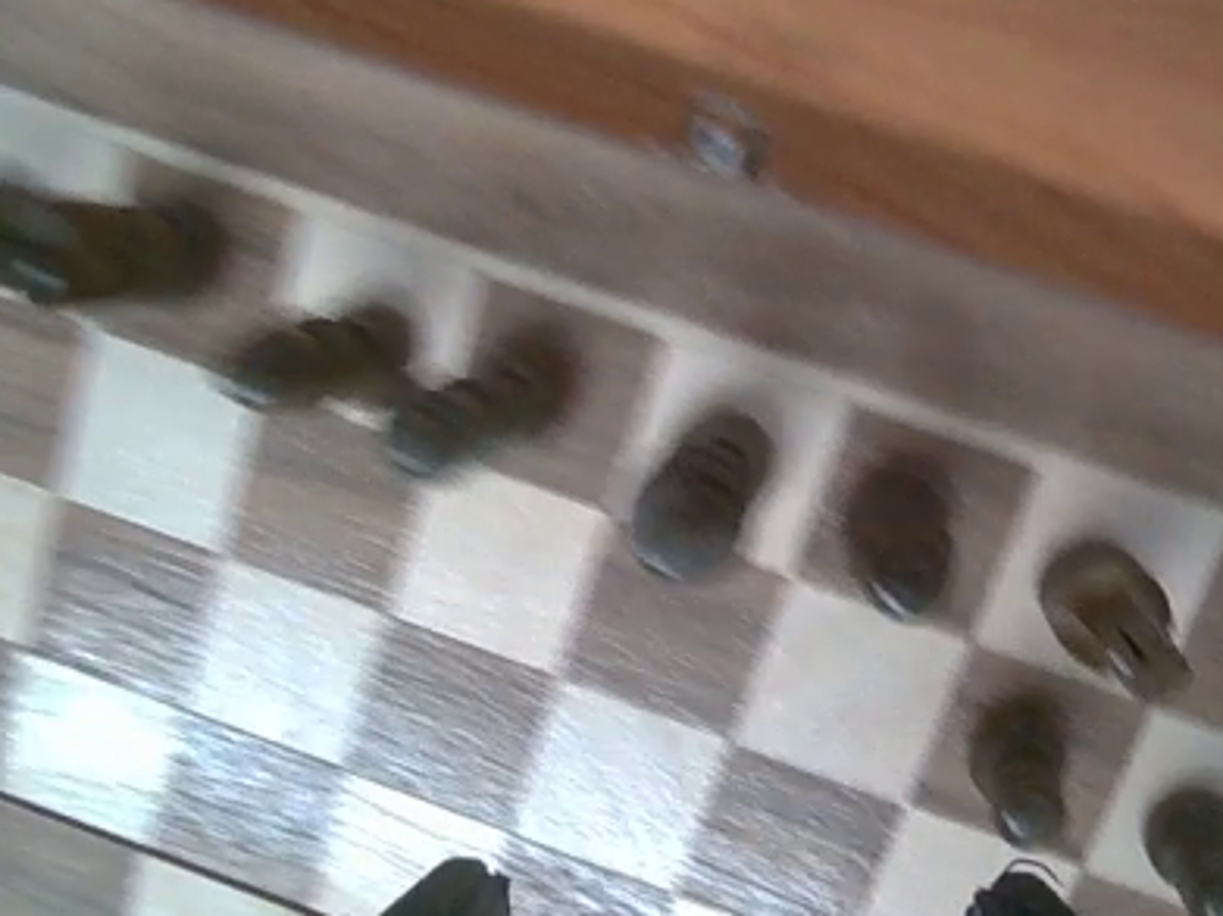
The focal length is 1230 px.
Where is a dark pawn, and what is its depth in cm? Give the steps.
Position in the image: (692, 504)
Edges: (653, 475), (746, 512)
Size in pixels = √((746 - 653)² + (512 - 475)²) = 100 px
Physical size ≈ 1.2 cm
Distance = focal length × physical size / size in pixels = 1230 × 1.2 / 100 = 14.8 cm
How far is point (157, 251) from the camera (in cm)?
17.8
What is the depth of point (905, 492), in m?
0.188
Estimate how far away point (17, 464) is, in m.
0.208
